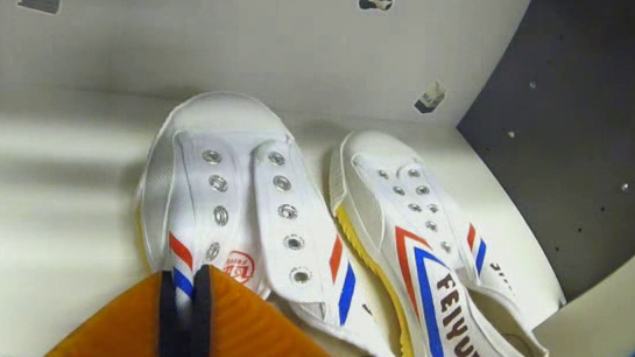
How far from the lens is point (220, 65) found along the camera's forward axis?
0.288 m

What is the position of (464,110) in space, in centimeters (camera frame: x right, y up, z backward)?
(19.5, 8.5, -45.1)

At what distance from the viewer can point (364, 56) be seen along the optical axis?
330mm

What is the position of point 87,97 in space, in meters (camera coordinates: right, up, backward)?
(-0.189, 0.073, -0.259)

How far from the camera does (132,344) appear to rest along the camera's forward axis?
0.087 m

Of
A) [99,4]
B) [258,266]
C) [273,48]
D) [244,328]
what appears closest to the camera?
[244,328]

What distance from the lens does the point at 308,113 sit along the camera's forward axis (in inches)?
14.18

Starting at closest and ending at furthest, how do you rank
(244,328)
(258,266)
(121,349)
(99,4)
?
(121,349) < (244,328) < (258,266) < (99,4)

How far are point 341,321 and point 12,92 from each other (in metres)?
0.304

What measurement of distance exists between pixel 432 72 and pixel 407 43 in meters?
0.062

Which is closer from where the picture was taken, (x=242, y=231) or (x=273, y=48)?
(x=242, y=231)

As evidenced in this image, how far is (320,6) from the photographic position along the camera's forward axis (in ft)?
0.880

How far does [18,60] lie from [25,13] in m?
0.051

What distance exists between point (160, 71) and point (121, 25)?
5.9 cm

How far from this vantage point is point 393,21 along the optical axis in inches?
11.98

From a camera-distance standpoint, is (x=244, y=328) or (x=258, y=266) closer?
(x=244, y=328)

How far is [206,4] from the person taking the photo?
0.233 meters

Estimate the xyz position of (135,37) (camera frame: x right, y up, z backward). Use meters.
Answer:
(-0.133, 0.120, -0.236)

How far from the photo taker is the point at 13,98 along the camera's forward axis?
0.715ft

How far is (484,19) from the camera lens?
0.338m

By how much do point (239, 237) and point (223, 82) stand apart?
0.195 meters

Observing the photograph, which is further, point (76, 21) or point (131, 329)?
point (76, 21)

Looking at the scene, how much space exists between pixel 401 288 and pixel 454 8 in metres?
0.280
